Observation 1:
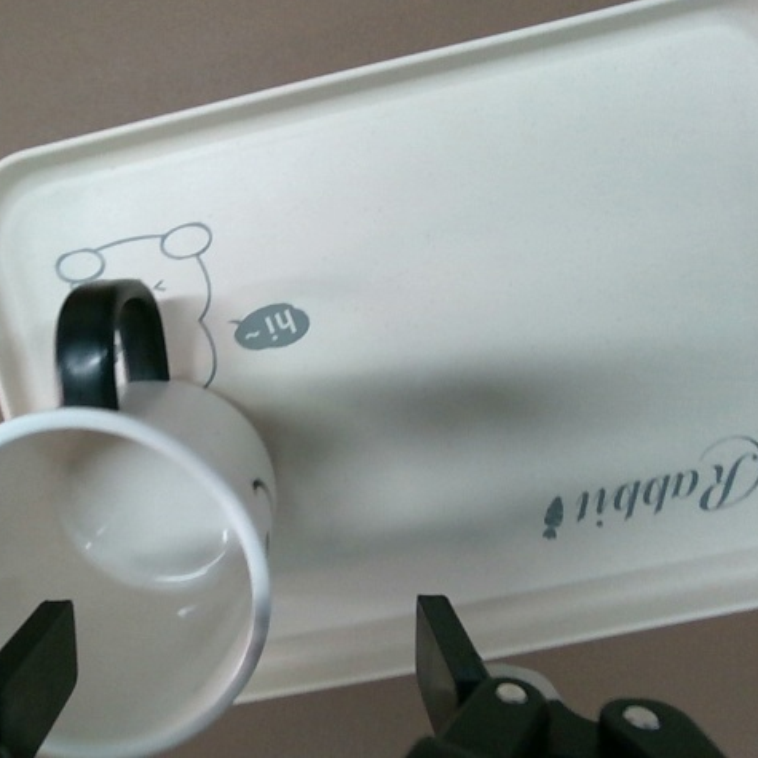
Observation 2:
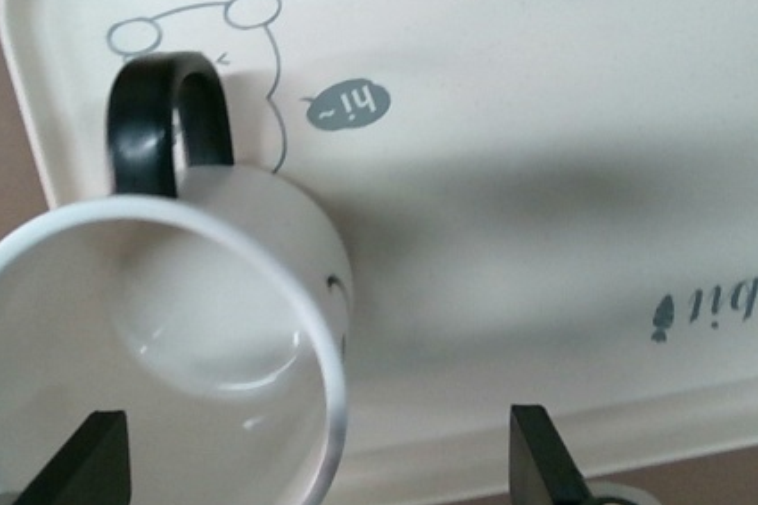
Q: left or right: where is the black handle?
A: left
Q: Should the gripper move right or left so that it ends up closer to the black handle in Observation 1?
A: left
